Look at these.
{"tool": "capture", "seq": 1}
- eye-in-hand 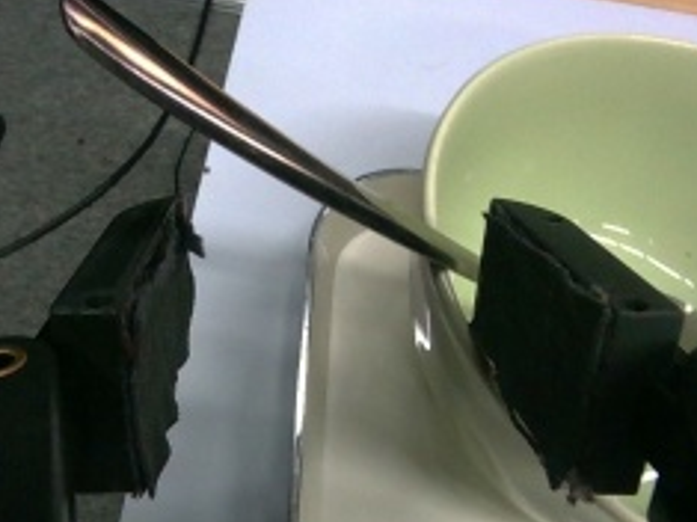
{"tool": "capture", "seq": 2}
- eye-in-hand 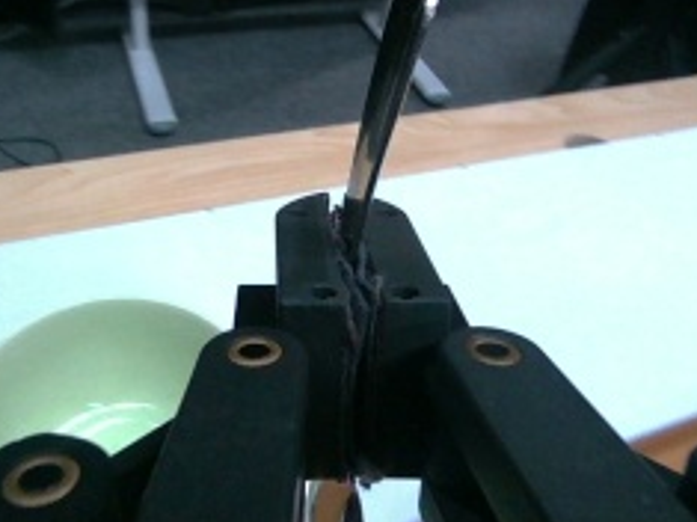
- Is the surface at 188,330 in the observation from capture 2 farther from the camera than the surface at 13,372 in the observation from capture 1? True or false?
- true
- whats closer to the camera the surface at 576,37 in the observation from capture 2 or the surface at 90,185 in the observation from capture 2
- the surface at 90,185 in the observation from capture 2
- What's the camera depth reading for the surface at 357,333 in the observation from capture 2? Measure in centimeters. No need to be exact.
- 8 centimeters
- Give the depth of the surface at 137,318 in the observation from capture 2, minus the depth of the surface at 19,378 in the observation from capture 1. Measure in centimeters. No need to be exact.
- 21 centimeters
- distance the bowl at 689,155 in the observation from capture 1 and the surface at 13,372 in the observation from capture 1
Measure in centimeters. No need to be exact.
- 17 centimeters
